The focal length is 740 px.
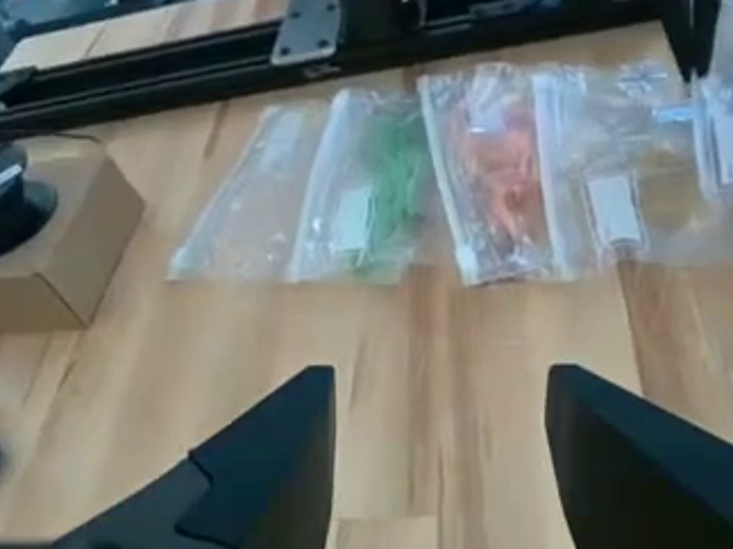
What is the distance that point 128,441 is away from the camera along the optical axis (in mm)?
379

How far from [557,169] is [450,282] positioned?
0.084 m

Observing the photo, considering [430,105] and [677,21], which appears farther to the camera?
[430,105]

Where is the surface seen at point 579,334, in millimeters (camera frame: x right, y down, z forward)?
(102, 29, 348)

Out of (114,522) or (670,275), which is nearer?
(114,522)

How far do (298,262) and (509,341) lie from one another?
5.25 inches

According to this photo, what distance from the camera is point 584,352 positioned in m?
0.341

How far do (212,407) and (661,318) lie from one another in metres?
0.226

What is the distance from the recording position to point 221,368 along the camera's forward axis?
0.395 m

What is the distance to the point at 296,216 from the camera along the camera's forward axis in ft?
1.485

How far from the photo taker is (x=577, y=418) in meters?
0.091

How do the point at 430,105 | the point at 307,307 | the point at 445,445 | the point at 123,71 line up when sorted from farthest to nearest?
the point at 123,71
the point at 430,105
the point at 307,307
the point at 445,445

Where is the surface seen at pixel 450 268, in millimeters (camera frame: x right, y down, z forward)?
(46, -3, 397)

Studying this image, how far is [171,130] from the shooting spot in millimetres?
572

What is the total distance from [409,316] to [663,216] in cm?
13.6

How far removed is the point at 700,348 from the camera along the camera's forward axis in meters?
0.325

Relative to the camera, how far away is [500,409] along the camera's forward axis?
0.333 meters

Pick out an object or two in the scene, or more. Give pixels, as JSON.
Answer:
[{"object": "rubber bands", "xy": [502, 180]}]
